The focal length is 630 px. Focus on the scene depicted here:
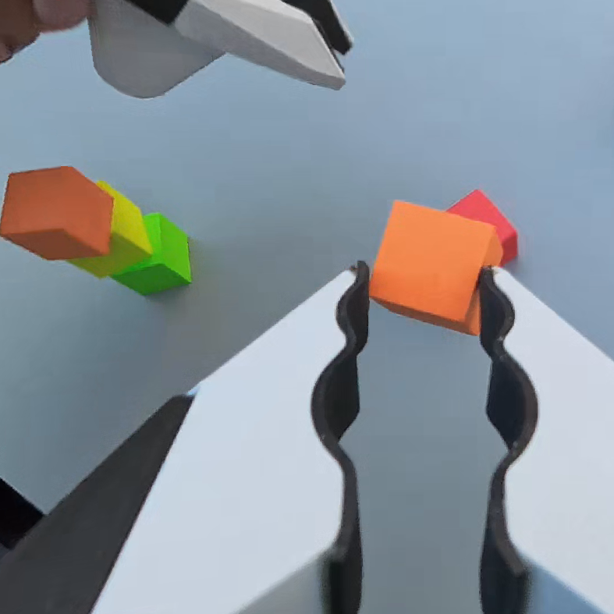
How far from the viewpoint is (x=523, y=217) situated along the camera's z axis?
262 millimetres

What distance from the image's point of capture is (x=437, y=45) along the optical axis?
0.303 metres

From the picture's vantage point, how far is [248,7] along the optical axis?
193 mm

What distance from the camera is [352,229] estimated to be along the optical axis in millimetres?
289
